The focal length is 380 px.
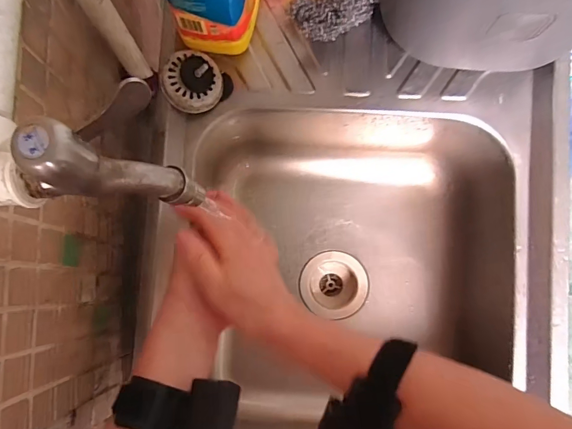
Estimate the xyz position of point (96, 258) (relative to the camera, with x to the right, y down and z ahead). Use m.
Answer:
(-0.192, 0.045, 0.366)

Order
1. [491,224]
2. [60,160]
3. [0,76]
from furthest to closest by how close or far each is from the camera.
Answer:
[491,224] > [0,76] > [60,160]

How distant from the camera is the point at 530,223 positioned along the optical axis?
1.555ft

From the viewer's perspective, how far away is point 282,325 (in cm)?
28.8

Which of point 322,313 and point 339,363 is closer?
point 339,363

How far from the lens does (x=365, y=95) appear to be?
1.652 feet

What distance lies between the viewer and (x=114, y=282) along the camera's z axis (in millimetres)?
402

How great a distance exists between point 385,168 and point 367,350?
40.1cm

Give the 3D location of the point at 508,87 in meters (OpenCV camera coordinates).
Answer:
(0.276, -0.153, 0.512)

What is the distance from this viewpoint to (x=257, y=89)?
1.628ft

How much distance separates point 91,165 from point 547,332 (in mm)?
496

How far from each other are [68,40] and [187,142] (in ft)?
0.557

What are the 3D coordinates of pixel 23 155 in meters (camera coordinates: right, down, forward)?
(-0.110, -0.024, 0.155)

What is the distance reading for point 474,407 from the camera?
22.7 cm

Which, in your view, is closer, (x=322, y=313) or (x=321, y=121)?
(x=321, y=121)

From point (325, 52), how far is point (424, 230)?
30.5 centimetres

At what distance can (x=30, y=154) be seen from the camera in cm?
15.5

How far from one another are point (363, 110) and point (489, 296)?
1.036 feet

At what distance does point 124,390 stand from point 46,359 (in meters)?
0.071

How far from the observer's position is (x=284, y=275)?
0.606 m

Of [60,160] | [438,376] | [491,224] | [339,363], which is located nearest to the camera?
[60,160]

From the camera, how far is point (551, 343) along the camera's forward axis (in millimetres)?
434

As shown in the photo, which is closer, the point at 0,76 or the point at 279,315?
the point at 0,76
